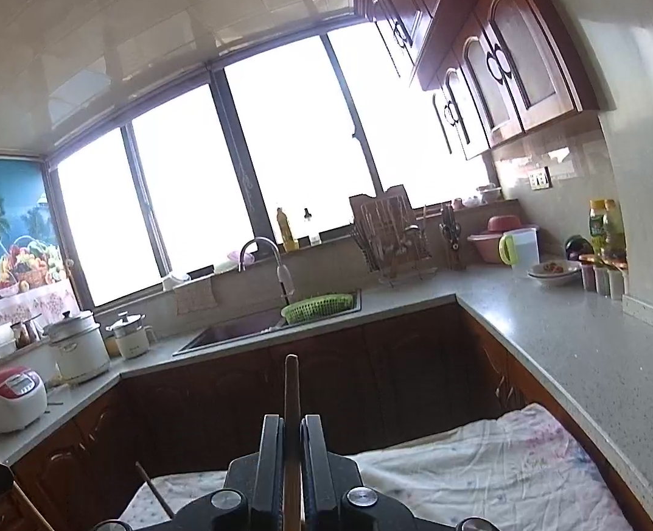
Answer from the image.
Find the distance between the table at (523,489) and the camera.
Approx. 37.9 cm.
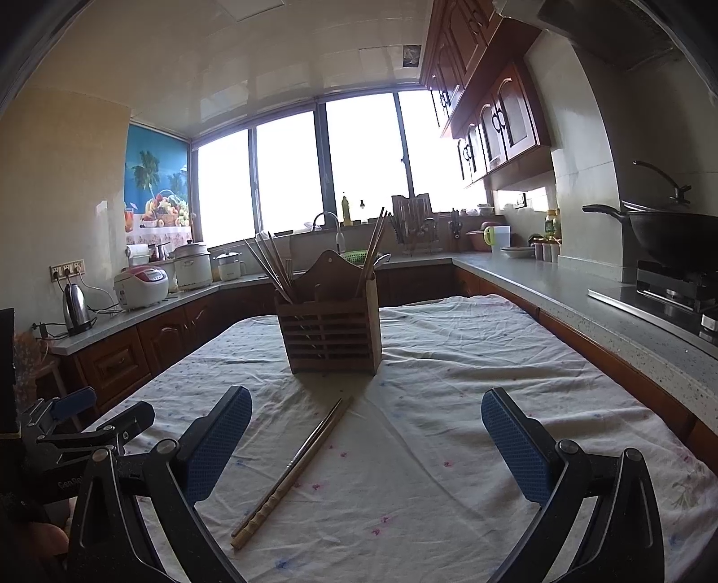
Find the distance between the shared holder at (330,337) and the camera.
Approx. 40.4 cm.
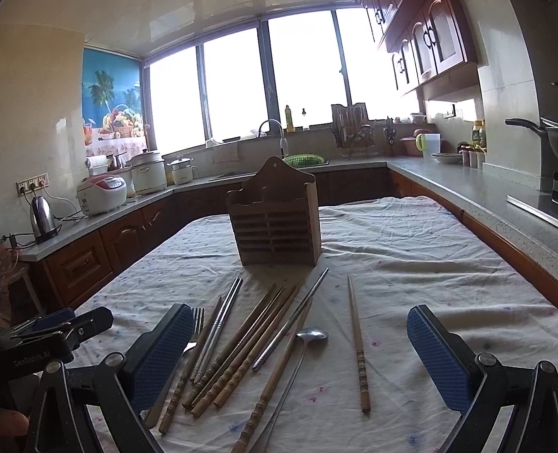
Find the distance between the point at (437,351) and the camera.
Approx. 6.9 cm.
